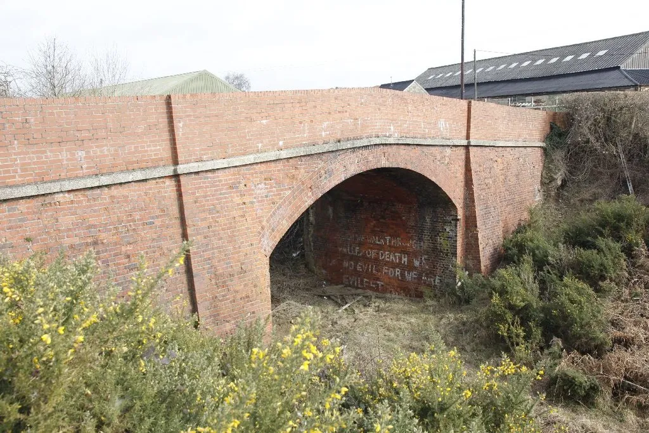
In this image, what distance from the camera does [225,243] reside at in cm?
630

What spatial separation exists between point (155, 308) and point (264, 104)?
11.5ft

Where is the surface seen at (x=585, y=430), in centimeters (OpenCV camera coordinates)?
(308, 253, 555)

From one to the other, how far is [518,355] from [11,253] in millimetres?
6878

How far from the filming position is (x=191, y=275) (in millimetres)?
5980

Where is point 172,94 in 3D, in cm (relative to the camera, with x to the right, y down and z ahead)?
(-188, -151, 581)

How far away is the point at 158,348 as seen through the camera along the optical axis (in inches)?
145

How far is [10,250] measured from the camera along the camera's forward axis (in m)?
4.70

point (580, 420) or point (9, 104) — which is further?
point (580, 420)

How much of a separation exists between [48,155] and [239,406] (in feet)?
12.4

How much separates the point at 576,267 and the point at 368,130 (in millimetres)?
4778

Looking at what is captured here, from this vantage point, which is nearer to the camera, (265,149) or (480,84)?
(265,149)

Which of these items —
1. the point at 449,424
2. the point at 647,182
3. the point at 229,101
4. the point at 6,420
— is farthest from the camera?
the point at 647,182

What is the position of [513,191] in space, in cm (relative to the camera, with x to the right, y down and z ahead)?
(491, -64, 1219)

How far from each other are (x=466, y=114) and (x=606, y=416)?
22.0ft

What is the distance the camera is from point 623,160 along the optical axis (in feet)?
40.7

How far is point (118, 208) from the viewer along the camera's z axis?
5.41m

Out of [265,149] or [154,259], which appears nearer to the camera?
[154,259]

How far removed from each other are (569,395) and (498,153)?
6.61 m

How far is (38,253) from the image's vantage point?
15.5 feet

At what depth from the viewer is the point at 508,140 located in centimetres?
1189

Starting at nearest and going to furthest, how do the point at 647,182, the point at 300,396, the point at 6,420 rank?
the point at 6,420 < the point at 300,396 < the point at 647,182

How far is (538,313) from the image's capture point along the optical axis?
7969mm
